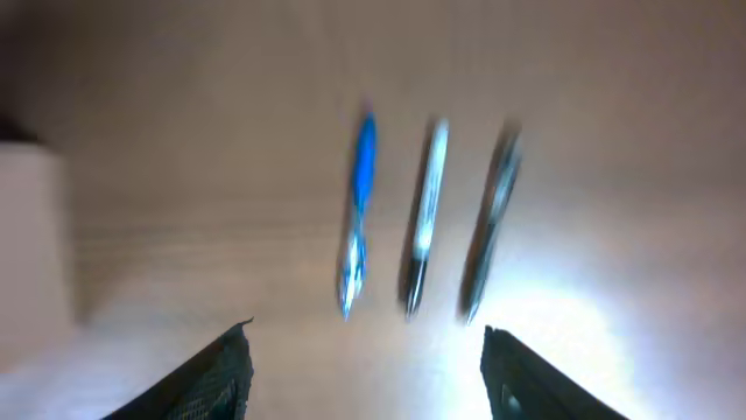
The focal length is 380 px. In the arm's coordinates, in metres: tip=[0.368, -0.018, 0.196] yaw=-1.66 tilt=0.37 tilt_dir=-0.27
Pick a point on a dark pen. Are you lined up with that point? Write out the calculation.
Dark pen: at (492, 222)
Going straight down, the gripper lands at: (352, 236)
Error right in the image ≈ 0.113 m
Error up in the image ≈ 0.011 m
Image right, in the arm's axes = (cos(yaw), sin(yaw)) = (cos(-1.66), sin(-1.66)) = (-0.089, -0.996)
Image up, in the arm's axes = (-sin(yaw), cos(yaw)) = (0.996, -0.089)
Move = error right × image right + error up × image up = 0.113 × (-0.089, -0.996) + 0.011 × (0.996, -0.089) = (0.001, -0.114) m
Goal = tip + move = (0.368, -0.018) + (0.001, -0.114) = (0.369, -0.132) m
Distance to move = √(0.001² + (-0.114)²) = 0.114 m
Lined up (within 0.02 m)? 0.114 ≥ 0.02, so no
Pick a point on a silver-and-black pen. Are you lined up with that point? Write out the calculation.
Silver-and-black pen: at (426, 216)
Going straight down, the gripper lands at: (352, 236)
Error right in the image ≈ 0.058 m
Error up in the image ≈ 0.016 m
Image right, in the arm's axes = (cos(yaw), sin(yaw)) = (cos(-1.66), sin(-1.66)) = (-0.089, -0.996)
Image up, in the arm's axes = (-sin(yaw), cos(yaw)) = (0.996, -0.089)
Move = error right × image right + error up × image up = 0.058 × (-0.089, -0.996) + 0.016 × (0.996, -0.089) = (0.011, -0.059) m
Goal = tip + move = (0.368, -0.018) + (0.011, -0.059) = (0.379, -0.077) m
Distance to move = √(0.011² + (-0.059)²) = 0.060 m
Lined up (within 0.02 m)? 0.060 ≥ 0.02, so no
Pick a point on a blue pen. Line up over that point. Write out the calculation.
Blue pen: at (359, 210)
Going straight down, the gripper lands at: (352, 236)
Error right in the image ≈ 0.005 m
Error up in the image ≈ 0.021 m
Image right, in the arm's axes = (cos(yaw), sin(yaw)) = (cos(-1.66), sin(-1.66)) = (-0.089, -0.996)
Image up, in the arm's axes = (-sin(yaw), cos(yaw)) = (0.996, -0.089)
Move = error right × image right + error up × image up = 0.005 × (-0.089, -0.996) + 0.021 × (0.996, -0.089) = (0.020, -0.007) m
Goal = tip + move = (0.368, -0.018) + (0.020, -0.007) = (0.388, -0.025) m
Distance to move = √(0.020² + (-0.007)²) = 0.021 m
Lined up already (within 0.02 m)? 0.021 ≥ 0.02, so no
